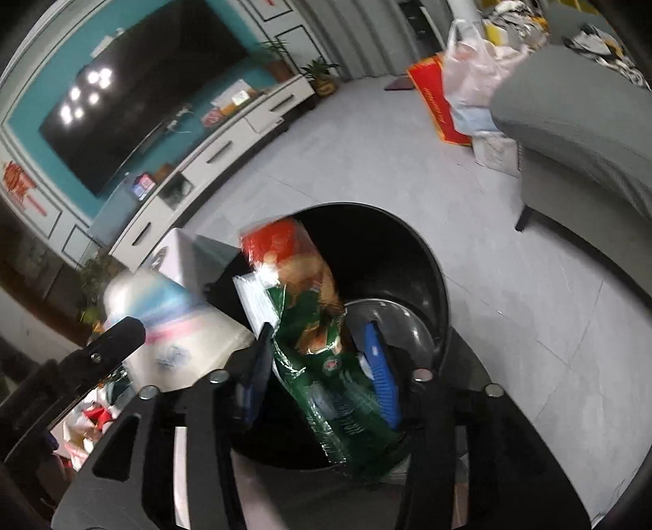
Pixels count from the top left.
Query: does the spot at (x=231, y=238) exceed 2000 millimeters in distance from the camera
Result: No
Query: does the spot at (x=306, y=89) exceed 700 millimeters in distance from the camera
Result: Yes
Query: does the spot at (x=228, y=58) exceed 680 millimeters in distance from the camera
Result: Yes
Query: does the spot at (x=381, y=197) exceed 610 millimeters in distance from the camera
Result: Yes
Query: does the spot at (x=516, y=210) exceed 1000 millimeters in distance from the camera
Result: No
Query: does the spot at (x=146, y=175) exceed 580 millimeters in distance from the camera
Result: Yes
